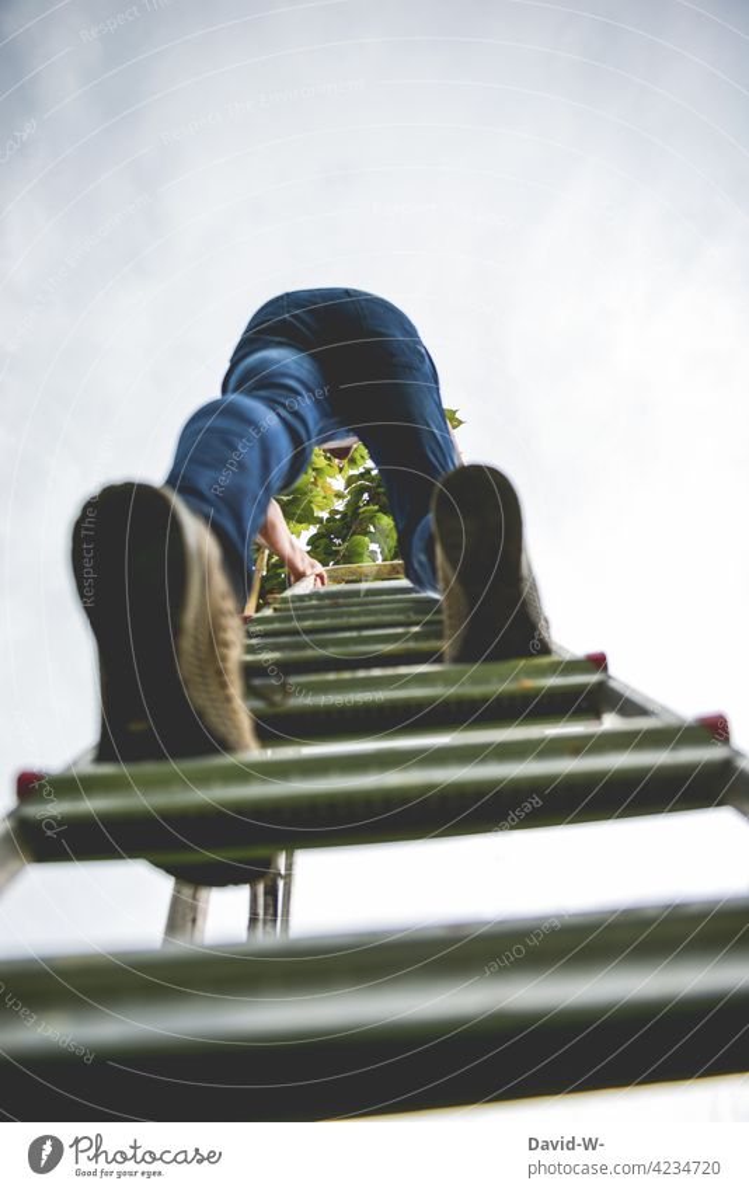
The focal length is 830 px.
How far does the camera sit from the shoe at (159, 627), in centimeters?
Around 46.9 centimeters.
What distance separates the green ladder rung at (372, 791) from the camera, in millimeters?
Estimated at 435 millimeters.
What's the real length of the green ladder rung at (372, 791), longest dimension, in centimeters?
I'd guess 38.4 centimeters.
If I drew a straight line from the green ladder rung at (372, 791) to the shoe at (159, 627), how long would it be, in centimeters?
Straight line: 15.1 centimeters.
